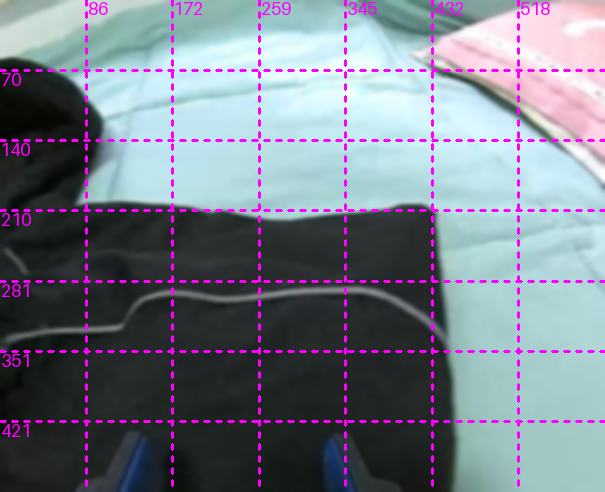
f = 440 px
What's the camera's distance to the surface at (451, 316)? That's 26.5 centimeters.
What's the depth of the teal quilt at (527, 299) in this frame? I'd say 27.3 centimeters.
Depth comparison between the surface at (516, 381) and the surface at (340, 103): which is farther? Farther: the surface at (340, 103)
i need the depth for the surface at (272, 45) About 65.7 centimeters.
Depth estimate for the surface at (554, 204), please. 35.6 centimeters, roughly.
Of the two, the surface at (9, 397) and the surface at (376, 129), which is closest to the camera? The nearer one is the surface at (9, 397).
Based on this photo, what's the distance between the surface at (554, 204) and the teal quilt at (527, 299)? ~13.7 centimeters
